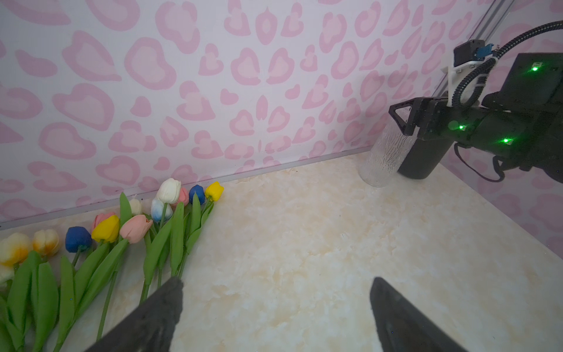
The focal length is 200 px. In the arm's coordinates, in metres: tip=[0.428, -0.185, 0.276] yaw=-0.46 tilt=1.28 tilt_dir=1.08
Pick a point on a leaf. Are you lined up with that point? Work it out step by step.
Leaf: at (47, 301)
Spot straight below the gripper: below the picture
Error right in the picture ≈ -0.290 m
Error up in the picture ≈ 0.057 m
Picture right, in the arm's axes = (cos(yaw), sin(yaw)) = (cos(-0.46), sin(-0.46)) = (0.896, -0.444)
Picture up, in the arm's axes = (-sin(yaw), cos(yaw)) = (0.444, 0.896)
Move = error right * picture right + error up * picture up = -0.290 * (0.896, -0.444) + 0.057 * (0.444, 0.896) = (-0.235, 0.180) m
New position = tip + move = (0.428, -0.185) + (-0.235, 0.180) = (0.193, -0.005) m
Distance to move = sqrt((-0.235)^2 + 0.180^2) = 0.296 m
Lined up (within 0.02 m)? 0.296 >= 0.02, so no
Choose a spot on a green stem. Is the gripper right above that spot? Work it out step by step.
Green stem: at (114, 275)
Spot straight below the gripper: below the picture
Error right in the picture ≈ -0.221 m
Error up in the picture ≈ 0.094 m
Picture right, in the arm's axes = (cos(yaw), sin(yaw)) = (cos(-0.46), sin(-0.46)) = (0.896, -0.444)
Picture up, in the arm's axes = (-sin(yaw), cos(yaw)) = (0.444, 0.896)
Move = error right * picture right + error up * picture up = -0.221 * (0.896, -0.444) + 0.094 * (0.444, 0.896) = (-0.156, 0.182) m
New position = tip + move = (0.428, -0.185) + (-0.156, 0.182) = (0.272, -0.003) m
Distance to move = sqrt((-0.156)^2 + 0.182^2) = 0.240 m
Lined up (within 0.02 m)? 0.240 >= 0.02, so no
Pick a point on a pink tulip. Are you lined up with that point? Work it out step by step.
Pink tulip: at (133, 230)
Spot straight below the gripper: below the picture
Error right in the picture ≈ -0.204 m
Error up in the picture ≈ 0.147 m
Picture right, in the arm's axes = (cos(yaw), sin(yaw)) = (cos(-0.46), sin(-0.46)) = (0.896, -0.444)
Picture up, in the arm's axes = (-sin(yaw), cos(yaw)) = (0.444, 0.896)
Move = error right * picture right + error up * picture up = -0.204 * (0.896, -0.444) + 0.147 * (0.444, 0.896) = (-0.118, 0.222) m
New position = tip + move = (0.428, -0.185) + (-0.118, 0.222) = (0.310, 0.037) m
Distance to move = sqrt((-0.118)^2 + 0.222^2) = 0.251 m
Lined up (within 0.02 m)? 0.251 >= 0.02, so no
